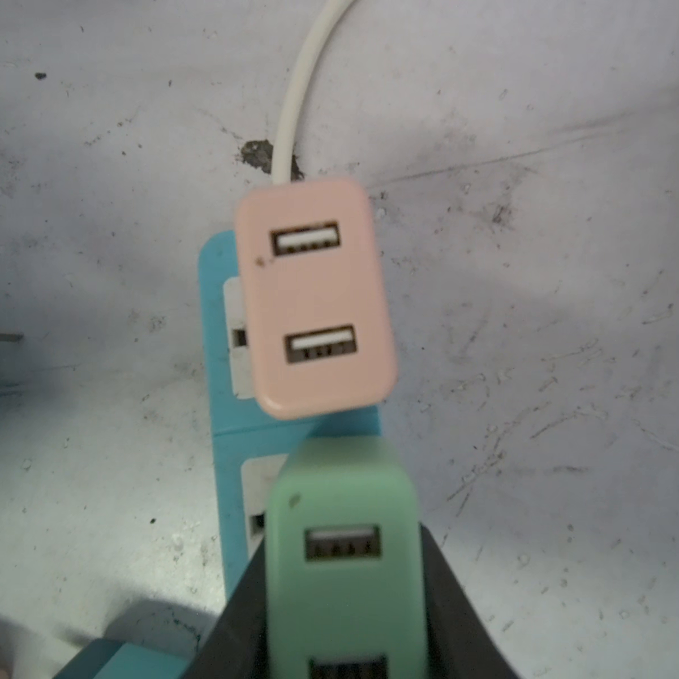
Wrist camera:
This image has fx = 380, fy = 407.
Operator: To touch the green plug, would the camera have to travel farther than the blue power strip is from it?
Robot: no
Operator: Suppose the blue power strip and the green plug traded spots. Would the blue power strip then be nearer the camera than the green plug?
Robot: yes
